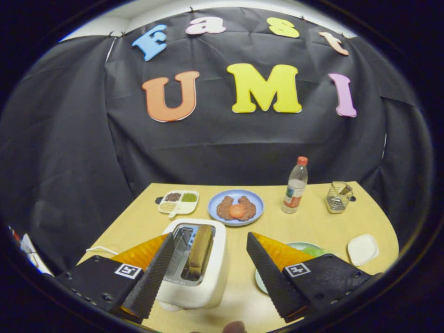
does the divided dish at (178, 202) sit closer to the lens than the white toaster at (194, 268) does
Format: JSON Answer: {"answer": false}
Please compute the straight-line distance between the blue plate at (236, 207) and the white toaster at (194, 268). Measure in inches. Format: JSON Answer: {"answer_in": 15.2}
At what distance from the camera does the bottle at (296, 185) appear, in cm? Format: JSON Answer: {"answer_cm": 44.4}
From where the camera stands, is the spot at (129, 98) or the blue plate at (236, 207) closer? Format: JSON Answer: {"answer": "blue plate at (236, 207)"}
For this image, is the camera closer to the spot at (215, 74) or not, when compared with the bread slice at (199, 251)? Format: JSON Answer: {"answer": false}
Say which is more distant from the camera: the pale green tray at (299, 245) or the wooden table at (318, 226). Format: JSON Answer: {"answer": "wooden table"}
